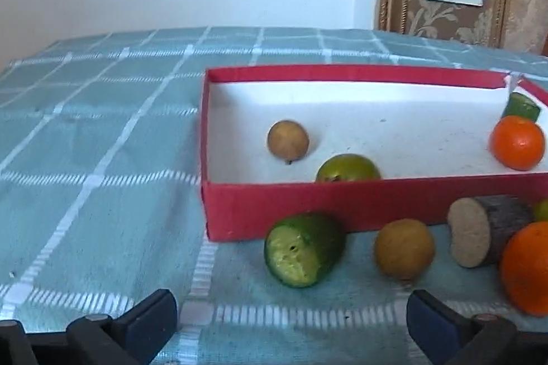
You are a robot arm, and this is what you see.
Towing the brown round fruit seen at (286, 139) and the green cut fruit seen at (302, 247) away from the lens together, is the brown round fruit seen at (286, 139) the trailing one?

no

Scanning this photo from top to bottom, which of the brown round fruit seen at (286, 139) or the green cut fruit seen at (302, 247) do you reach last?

the green cut fruit

